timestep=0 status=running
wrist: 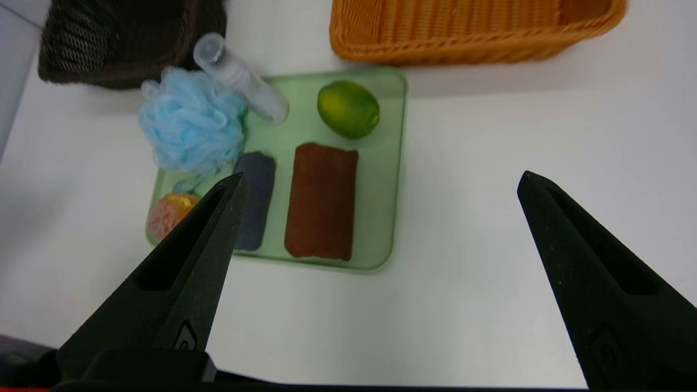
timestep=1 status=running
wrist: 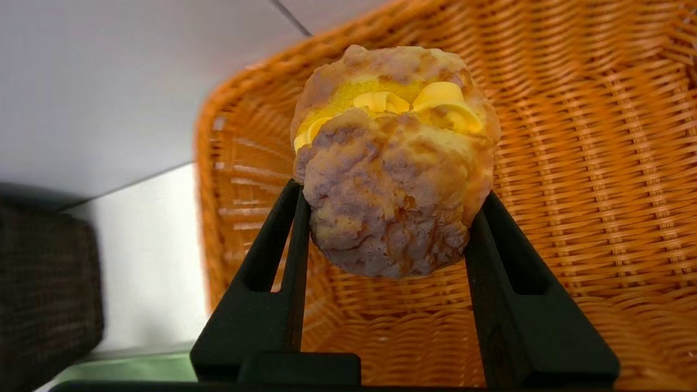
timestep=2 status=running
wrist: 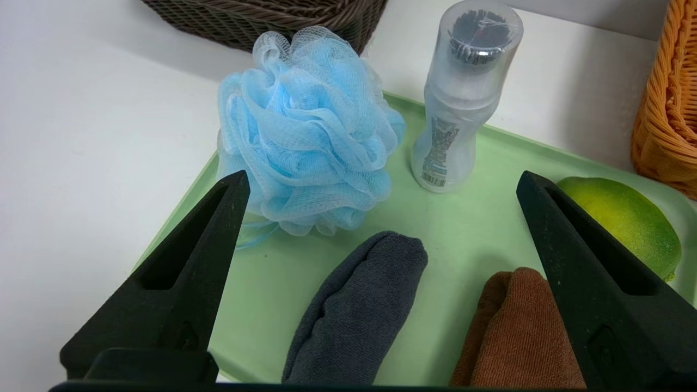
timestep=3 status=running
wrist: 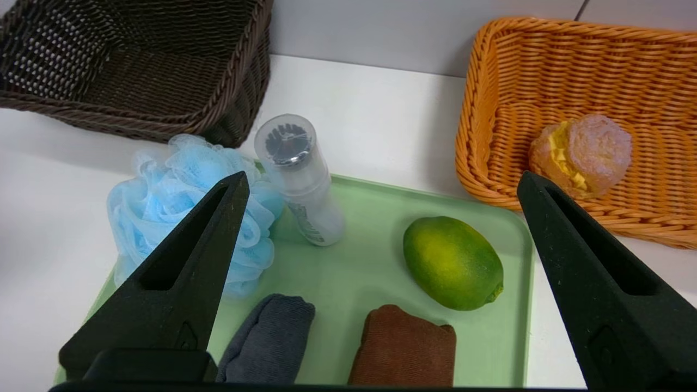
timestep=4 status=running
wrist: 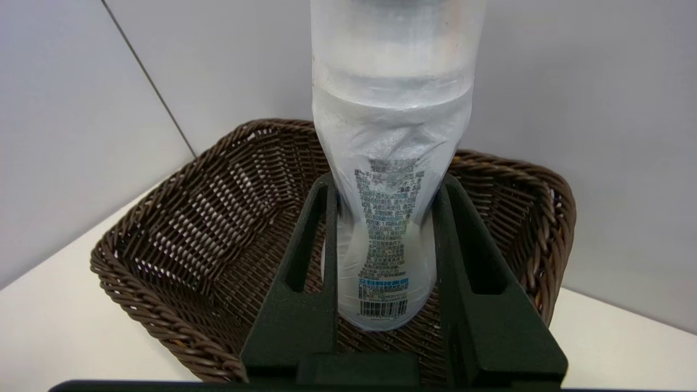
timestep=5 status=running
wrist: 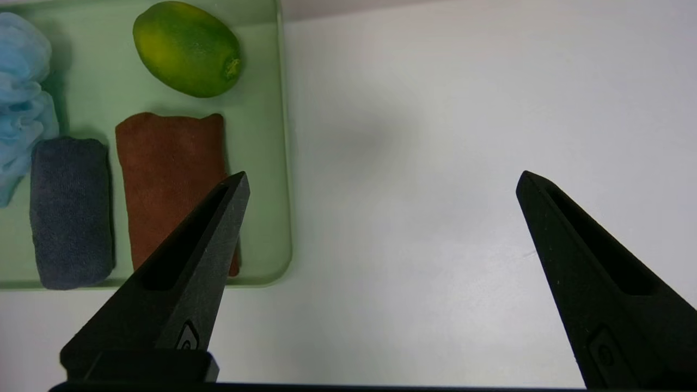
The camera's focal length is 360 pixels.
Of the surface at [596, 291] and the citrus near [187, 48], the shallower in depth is the surface at [596, 291].
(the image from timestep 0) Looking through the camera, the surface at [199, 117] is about 43 cm away.
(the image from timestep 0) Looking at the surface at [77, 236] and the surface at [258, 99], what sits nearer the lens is the surface at [258, 99].
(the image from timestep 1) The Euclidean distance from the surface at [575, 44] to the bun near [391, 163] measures 15 cm.
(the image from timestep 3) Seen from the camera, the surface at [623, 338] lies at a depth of 7 cm.
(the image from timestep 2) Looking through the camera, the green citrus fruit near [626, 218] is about 21 cm away.
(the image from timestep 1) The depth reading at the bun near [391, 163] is 10 cm.
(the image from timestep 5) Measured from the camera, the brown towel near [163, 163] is 27 cm away.
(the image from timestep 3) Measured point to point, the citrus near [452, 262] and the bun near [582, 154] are 14 cm apart.
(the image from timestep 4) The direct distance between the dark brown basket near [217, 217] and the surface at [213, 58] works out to 17 cm.
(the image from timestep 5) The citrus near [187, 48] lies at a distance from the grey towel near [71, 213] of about 17 cm.
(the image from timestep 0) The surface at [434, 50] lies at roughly 39 cm from the camera.
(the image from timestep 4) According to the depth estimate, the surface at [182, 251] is 31 cm from the camera.
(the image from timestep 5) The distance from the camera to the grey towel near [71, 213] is 29 cm.
